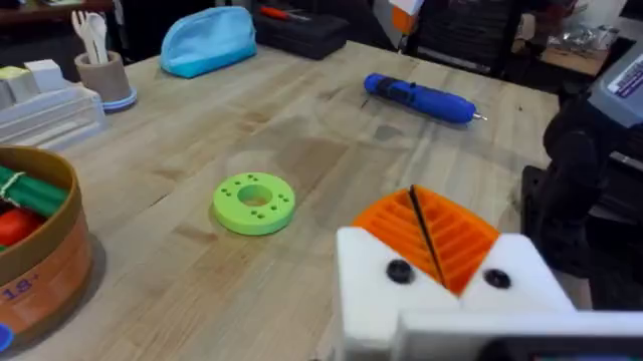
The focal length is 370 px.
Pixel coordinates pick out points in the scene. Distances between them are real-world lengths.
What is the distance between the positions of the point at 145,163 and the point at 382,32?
184.1 centimetres

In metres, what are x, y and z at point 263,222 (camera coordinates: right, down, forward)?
(-0.056, 0.039, 0.371)

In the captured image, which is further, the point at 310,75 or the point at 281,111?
the point at 310,75

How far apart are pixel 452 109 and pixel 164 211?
19.14 inches

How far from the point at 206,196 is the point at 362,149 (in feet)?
0.778

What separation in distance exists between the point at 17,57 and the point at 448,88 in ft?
7.956

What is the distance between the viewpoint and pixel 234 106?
1.961 feet

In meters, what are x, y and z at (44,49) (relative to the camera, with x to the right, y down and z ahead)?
(-1.655, -0.814, 2.207)

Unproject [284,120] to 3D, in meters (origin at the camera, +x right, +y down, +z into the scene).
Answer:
(-0.054, -0.101, 0.581)

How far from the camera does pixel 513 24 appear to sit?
1522mm

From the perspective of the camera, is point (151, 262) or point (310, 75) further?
point (310, 75)

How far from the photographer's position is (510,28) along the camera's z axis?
1.532 m

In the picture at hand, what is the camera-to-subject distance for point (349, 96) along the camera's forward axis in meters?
0.685

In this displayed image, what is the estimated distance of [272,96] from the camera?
0.645m

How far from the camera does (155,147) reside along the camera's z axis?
48.2 cm

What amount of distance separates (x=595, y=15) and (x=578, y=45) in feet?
0.669

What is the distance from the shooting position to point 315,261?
363mm

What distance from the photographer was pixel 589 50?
1469 millimetres

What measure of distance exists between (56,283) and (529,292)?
0.291 m

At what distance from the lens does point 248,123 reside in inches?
22.11

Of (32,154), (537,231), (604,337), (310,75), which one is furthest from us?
(310,75)

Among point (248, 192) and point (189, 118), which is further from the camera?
point (189, 118)

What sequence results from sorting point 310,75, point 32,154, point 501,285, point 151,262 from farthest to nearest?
point 310,75
point 151,262
point 32,154
point 501,285
